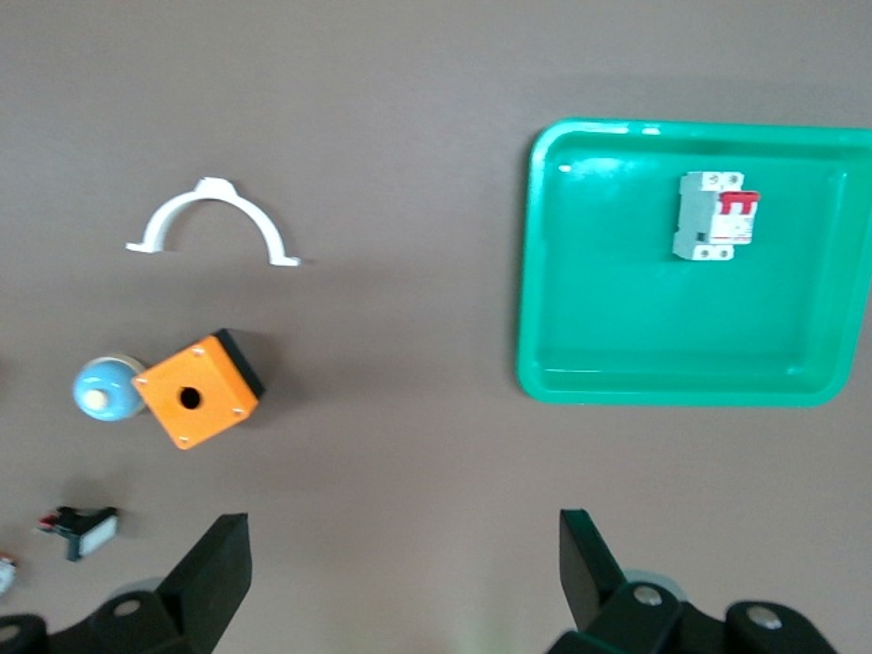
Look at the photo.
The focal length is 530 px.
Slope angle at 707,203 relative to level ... 89°
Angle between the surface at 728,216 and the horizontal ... 5°
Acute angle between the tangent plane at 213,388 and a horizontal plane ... 3°
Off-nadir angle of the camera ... 14°
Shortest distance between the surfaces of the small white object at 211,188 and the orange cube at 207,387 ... 72 mm
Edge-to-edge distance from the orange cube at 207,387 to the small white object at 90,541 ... 151 mm
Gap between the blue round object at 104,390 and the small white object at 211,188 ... 104 mm
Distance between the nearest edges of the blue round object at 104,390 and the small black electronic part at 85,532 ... 119 mm
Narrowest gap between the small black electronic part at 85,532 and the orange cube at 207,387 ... 149 mm
